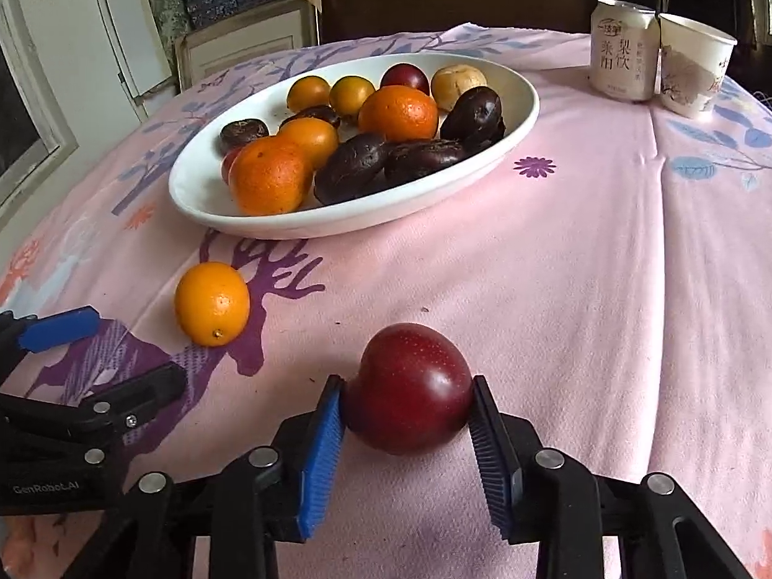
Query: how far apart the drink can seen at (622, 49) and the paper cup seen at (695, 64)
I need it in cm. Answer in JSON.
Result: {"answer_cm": 6.5}
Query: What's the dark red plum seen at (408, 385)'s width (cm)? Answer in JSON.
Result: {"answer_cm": 3.4}
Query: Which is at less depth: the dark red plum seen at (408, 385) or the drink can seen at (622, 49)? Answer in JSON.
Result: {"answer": "dark red plum"}
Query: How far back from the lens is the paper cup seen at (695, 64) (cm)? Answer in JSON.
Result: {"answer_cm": 20.0}
